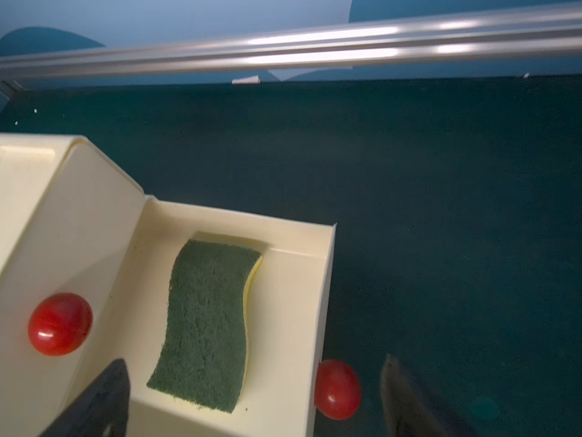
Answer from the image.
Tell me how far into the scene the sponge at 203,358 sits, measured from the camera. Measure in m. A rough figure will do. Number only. 0.24
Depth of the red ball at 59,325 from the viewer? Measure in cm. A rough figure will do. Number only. 16
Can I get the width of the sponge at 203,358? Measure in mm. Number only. 68
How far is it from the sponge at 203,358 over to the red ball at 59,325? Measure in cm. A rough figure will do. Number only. 11
